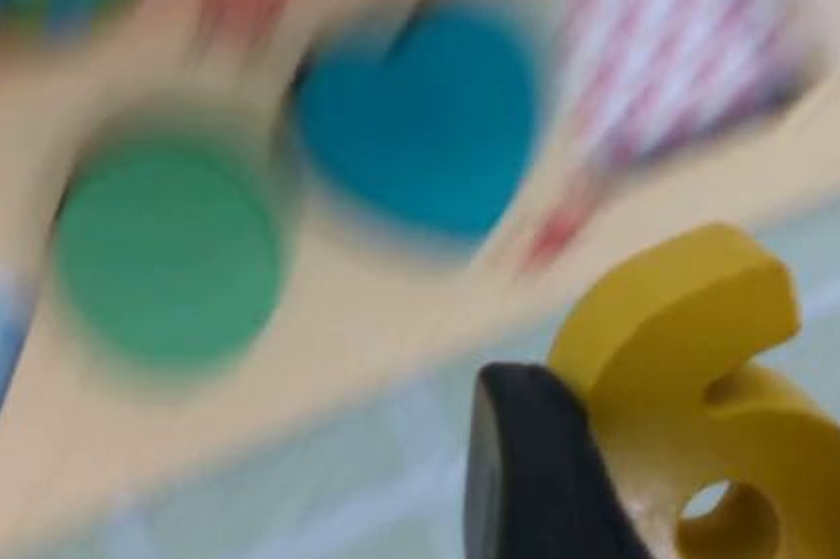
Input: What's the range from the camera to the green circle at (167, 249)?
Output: about 19 cm
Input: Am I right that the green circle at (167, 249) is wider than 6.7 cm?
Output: no
